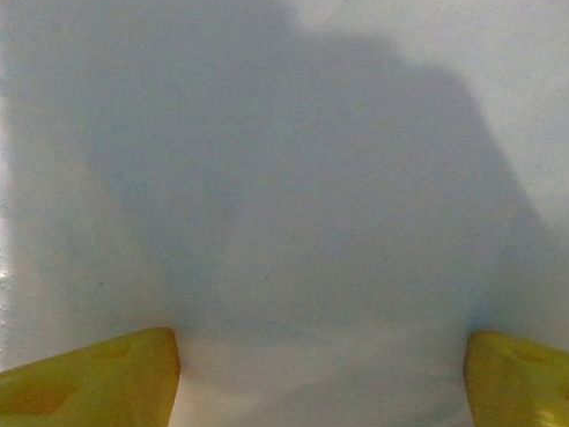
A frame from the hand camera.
From this vantage point, how far off is pixel x=132, y=355 (m)? 0.080 m
From the camera, how far is pixel x=272, y=129 (m)? 0.080 m
How far off is pixel x=440, y=20 from whoever took this picture (m)? 0.071 m
